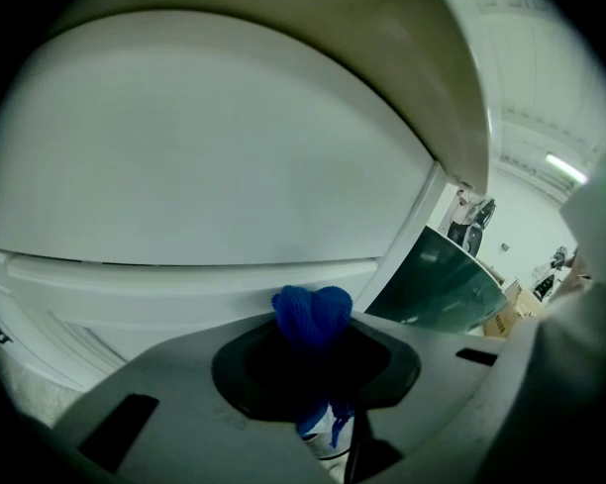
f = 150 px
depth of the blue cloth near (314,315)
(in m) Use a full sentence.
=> From the viewpoint of this photo, the blue cloth near (314,315) is 0.078 meters away.
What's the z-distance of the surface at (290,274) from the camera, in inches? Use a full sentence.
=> The surface at (290,274) lies at roughly 3.7 inches from the camera.
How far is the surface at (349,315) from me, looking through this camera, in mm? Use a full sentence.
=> Seen from the camera, the surface at (349,315) lies at a depth of 83 millimeters.
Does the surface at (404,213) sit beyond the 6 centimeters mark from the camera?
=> yes
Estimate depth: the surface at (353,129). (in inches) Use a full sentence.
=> The surface at (353,129) is at a depth of 2.0 inches.
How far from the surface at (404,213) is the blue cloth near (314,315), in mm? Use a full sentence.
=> As the crow flies, the blue cloth near (314,315) to the surface at (404,213) is 100 millimeters.
